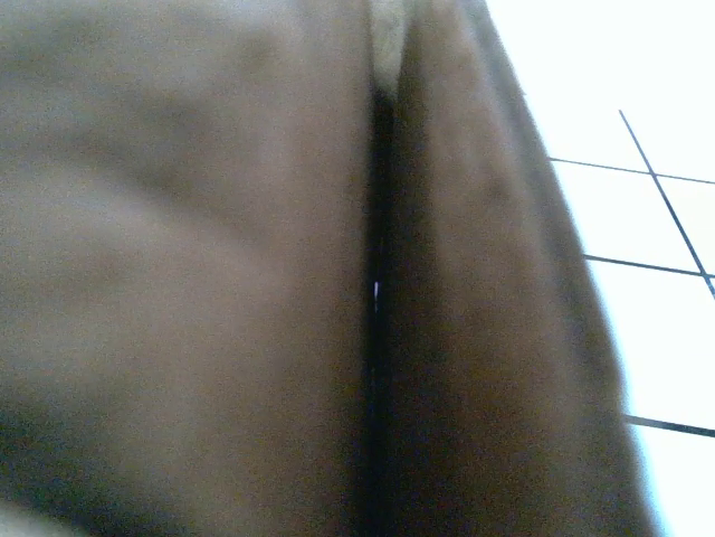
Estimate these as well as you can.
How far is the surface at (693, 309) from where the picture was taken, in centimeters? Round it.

~24cm

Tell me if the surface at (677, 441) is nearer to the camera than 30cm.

yes

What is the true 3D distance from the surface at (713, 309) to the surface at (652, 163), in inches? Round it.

~6in

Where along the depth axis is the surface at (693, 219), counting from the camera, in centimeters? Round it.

~29cm

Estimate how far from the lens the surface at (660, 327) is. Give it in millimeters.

~227mm

